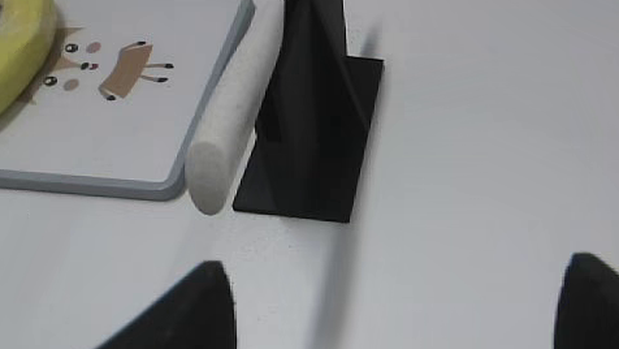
With respect to the gripper tips, the lateral displacement of the knife at column 228, row 120 is 7.0 centimeters left.
The forward offset of the knife at column 228, row 120 from the gripper's fingertips along the tool axis is 15.9 centimeters.
